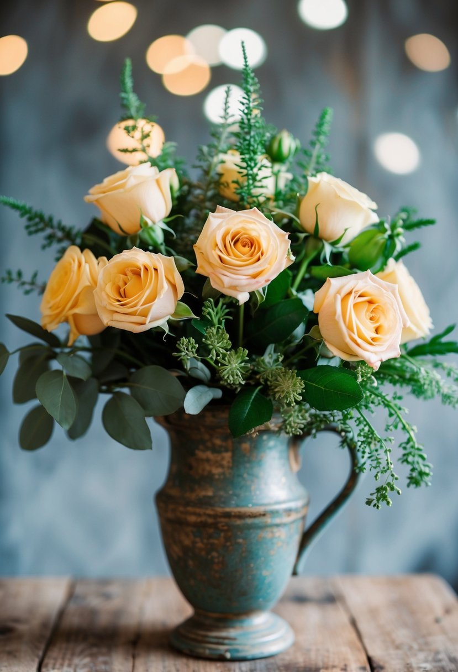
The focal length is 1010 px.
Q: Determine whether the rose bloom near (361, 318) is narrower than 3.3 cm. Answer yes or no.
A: No
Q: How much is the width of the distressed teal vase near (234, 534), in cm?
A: 12.0 cm
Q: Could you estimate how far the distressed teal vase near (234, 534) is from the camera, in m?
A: 0.750 m
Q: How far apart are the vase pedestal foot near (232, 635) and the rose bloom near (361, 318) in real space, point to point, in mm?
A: 274 mm
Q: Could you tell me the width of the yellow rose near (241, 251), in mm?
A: 66 mm
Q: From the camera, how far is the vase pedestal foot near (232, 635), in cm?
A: 77.6 cm
